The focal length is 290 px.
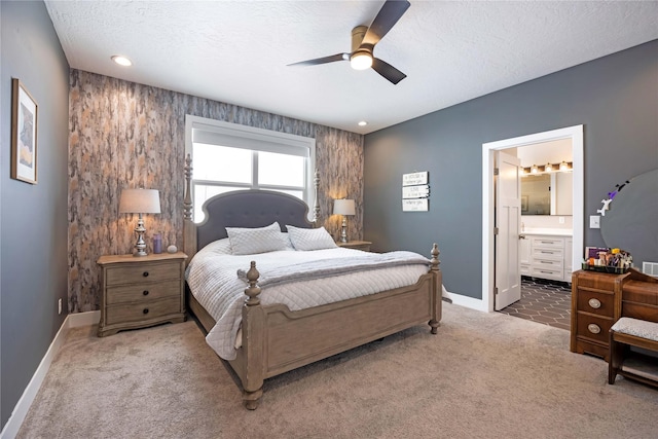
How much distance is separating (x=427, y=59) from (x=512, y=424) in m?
2.94

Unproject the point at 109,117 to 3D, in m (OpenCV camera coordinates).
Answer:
(-2.41, -1.12, 3.19)

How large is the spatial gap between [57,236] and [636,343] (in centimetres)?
457

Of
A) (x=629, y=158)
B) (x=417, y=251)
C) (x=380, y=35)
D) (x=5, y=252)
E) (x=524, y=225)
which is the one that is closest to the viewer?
(x=5, y=252)

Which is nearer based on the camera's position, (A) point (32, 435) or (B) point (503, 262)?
(A) point (32, 435)

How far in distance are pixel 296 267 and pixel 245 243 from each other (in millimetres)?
1421

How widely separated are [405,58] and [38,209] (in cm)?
324

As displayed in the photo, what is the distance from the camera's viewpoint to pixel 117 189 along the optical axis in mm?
3242

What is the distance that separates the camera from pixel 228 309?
6.18 feet

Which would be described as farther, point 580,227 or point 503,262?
point 503,262

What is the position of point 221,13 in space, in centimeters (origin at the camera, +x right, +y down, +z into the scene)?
(-81, -154, 218)

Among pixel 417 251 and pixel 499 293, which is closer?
pixel 499 293

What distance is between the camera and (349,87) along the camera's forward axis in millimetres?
3451

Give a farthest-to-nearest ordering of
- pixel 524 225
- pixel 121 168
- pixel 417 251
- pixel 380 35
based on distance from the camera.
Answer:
pixel 524 225 → pixel 417 251 → pixel 121 168 → pixel 380 35

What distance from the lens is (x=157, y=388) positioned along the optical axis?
1971 millimetres

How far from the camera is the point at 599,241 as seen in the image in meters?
2.75

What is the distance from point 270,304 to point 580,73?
11.9 feet

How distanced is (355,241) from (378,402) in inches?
137

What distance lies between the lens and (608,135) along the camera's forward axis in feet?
8.89

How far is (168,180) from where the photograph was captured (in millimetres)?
3533

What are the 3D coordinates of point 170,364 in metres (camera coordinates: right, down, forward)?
(-1.25, 1.14, 2.29)

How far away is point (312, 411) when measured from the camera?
1.74 metres

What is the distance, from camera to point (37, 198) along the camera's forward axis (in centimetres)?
203
